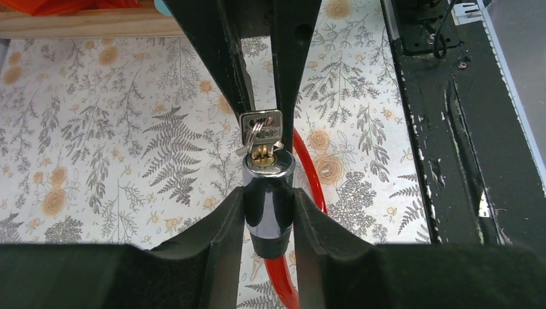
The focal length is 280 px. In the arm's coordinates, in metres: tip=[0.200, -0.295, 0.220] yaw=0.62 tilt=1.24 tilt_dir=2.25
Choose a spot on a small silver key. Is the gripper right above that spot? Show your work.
Small silver key: pixel (260, 123)
Going straight down, the gripper lands at: (270, 192)
Offset right in the image ≈ 0.002 m
Offset up in the image ≈ 0.022 m
Image right, in the arm's axes = (cos(yaw), sin(yaw)) = (cos(0.62), sin(0.62)) = (0.814, 0.581)
Image up, in the arm's axes = (-sin(yaw), cos(yaw)) = (-0.581, 0.814)
Move = offset right × image right + offset up × image up = 0.002 × (0.814, 0.581) + 0.022 × (-0.581, 0.814) = (-0.011, 0.019) m
Target = tip + move = (0.200, -0.295) + (-0.011, 0.019) = (0.189, -0.276) m
Distance to move = √((-0.011)² + 0.019²) = 0.022 m
Lined up (within 0.02 m)? 0.022 ≥ 0.02, so no
